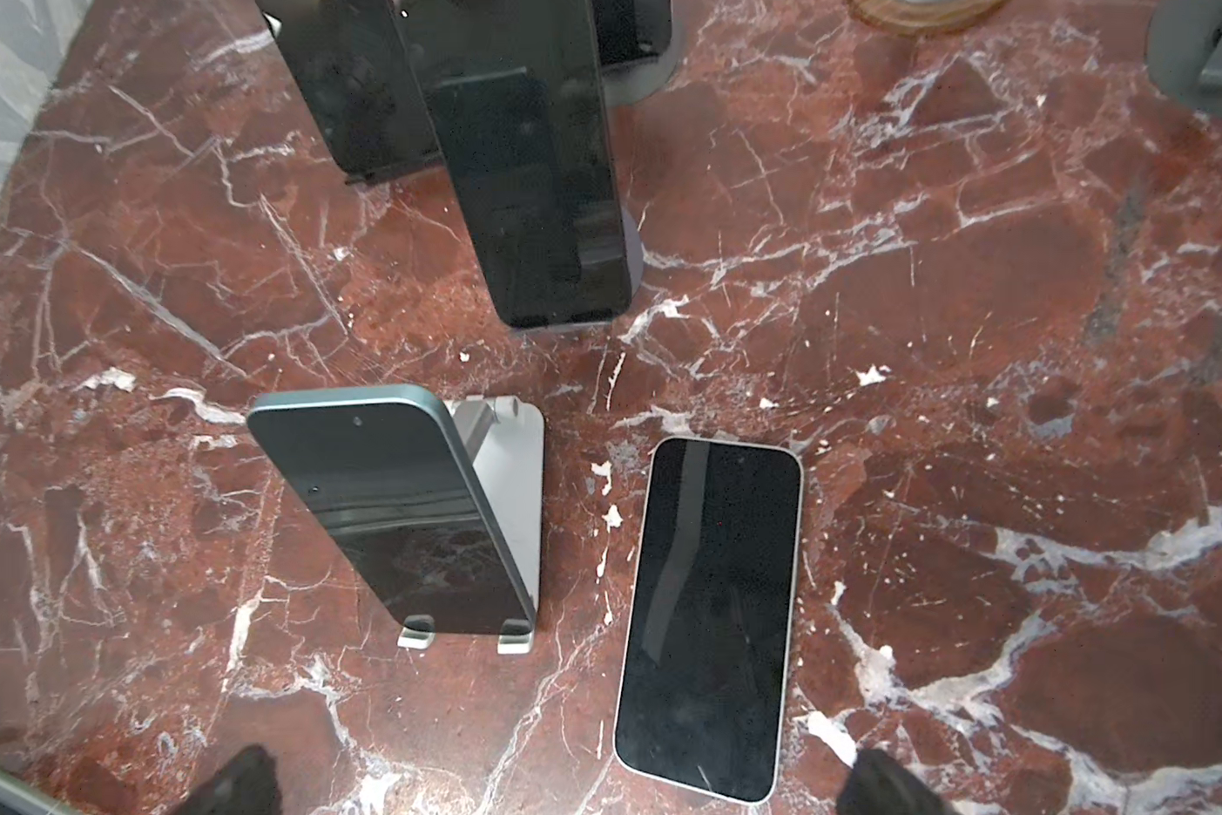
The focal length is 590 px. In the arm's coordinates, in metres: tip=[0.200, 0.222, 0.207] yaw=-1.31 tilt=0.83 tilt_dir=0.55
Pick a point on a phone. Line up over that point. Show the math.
Phone: at (700, 705)
Spot straight below the gripper: (672, 690)
Error right in the image ≈ 0.012 m
Error up in the image ≈ -0.006 m
Image right, in the arm's axes = (cos(yaw), sin(yaw)) = (cos(-1.31), sin(-1.31)) = (0.258, -0.966)
Image up, in the arm's axes = (-sin(yaw), cos(yaw)) = (0.966, 0.258)
Move = error right * image right + error up * image up = 0.012 * (0.258, -0.966) + (-0.006) * (0.966, 0.258) = (-0.003, -0.013) m
Goal = tip + move = (0.200, 0.222) + (-0.003, -0.013) = (0.197, 0.209) m
Length of the move = sqrt((-0.003)^2 + (-0.013)^2) = 0.013 m
Already lined up (within 0.02 m)? 0.013 < 0.02, so yes
